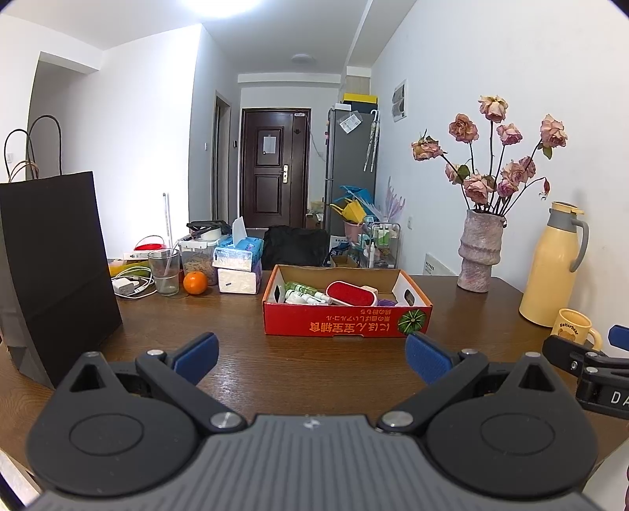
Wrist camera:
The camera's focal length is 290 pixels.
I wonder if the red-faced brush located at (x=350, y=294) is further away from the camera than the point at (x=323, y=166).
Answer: nope
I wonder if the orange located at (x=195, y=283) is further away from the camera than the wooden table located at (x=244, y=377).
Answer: yep
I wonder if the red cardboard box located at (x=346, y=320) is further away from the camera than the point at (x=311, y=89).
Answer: nope
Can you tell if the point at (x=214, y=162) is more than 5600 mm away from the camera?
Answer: nope
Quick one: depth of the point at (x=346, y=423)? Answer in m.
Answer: 0.06 m
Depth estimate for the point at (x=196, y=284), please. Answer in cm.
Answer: 69 cm
